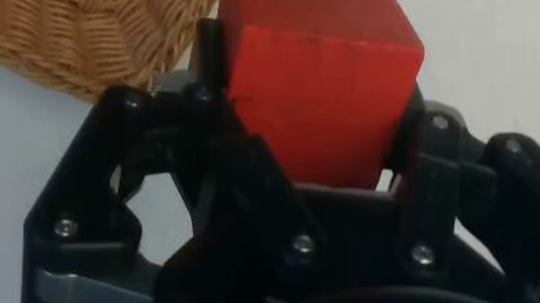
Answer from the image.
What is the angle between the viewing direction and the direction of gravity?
Approximately 29 degrees
